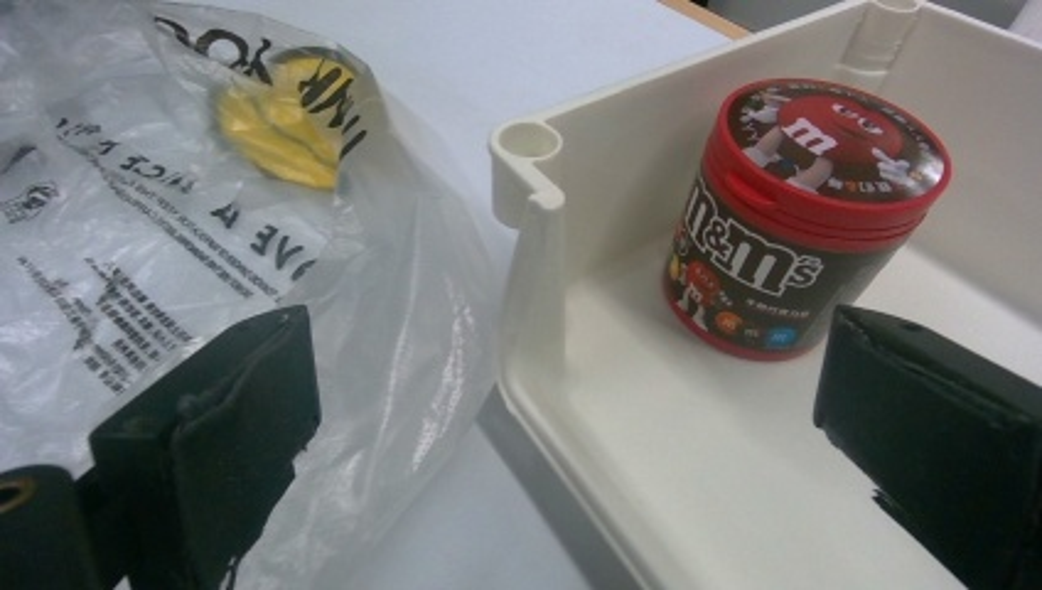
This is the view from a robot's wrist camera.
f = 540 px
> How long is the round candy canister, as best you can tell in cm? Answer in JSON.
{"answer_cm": 9.2}
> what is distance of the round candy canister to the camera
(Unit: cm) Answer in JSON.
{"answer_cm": 14.2}
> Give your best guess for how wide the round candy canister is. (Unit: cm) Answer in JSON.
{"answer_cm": 5.9}
